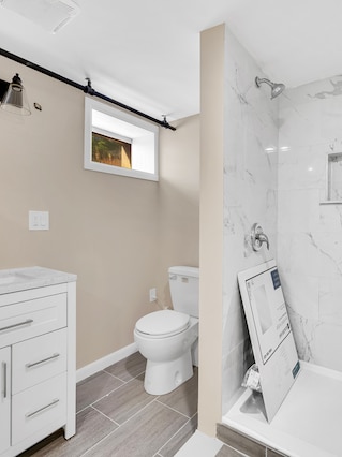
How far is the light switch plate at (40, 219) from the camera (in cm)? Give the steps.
Edge pixels: (28, 220), (49, 220)
Real size ≈ 14.8 cm
Size in pixels = 49 - 28 = 21 px
Focal length ≈ 280 px
Distance from the camera = focal length × real size / size in pixels = 280 × 14.8 / 21 = 197.3 cm
